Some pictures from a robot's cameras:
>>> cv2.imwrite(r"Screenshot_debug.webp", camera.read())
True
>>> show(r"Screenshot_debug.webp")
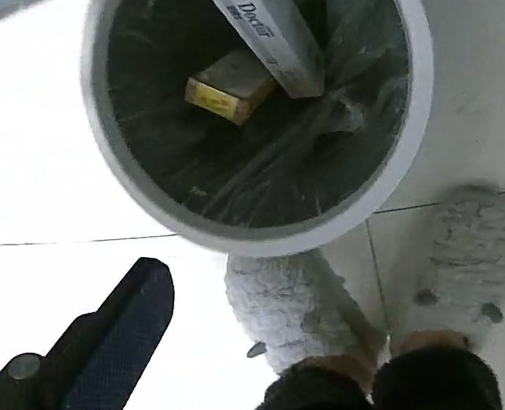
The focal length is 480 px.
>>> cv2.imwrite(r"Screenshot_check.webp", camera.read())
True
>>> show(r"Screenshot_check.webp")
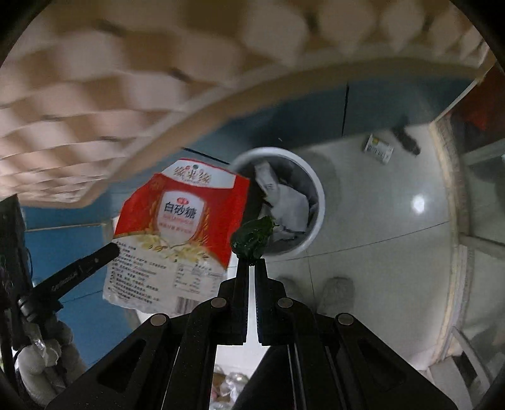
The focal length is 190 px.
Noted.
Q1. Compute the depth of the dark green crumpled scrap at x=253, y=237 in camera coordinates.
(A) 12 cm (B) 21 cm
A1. A

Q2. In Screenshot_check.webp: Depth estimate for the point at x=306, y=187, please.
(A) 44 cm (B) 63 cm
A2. A

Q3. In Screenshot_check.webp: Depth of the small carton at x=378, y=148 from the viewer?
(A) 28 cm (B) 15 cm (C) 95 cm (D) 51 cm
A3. D

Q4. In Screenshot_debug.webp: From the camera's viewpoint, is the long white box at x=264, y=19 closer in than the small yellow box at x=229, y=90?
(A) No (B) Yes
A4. B

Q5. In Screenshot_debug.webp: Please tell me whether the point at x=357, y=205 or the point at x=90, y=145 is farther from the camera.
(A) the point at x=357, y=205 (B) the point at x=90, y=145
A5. B

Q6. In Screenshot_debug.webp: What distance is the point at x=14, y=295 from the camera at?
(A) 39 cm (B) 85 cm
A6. B

